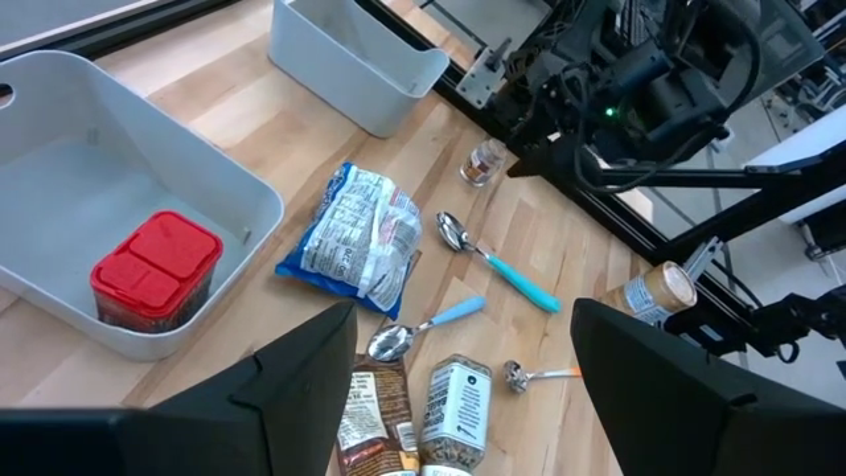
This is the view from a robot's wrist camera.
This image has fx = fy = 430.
Input: Turning the image 90 degrees counterclockwise, in which half would the red-lidded container @ (151, 278) land, top or bottom?
(1) top
(2) bottom
Output: (2) bottom
Input: If the image is split into two equal columns numbered 0 and 1 from the right, which holds the white bin @ (103, 164), column 0 or column 1?
(1) column 1
(2) column 0
Output: (1) column 1
